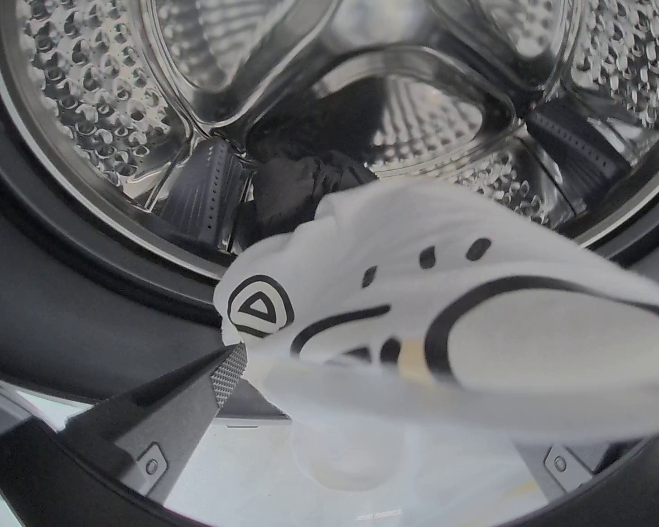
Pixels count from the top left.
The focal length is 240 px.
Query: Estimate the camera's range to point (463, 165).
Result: 23.7 cm
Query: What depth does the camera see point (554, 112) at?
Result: 15.2 cm
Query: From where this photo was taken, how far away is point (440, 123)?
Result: 19.9 cm
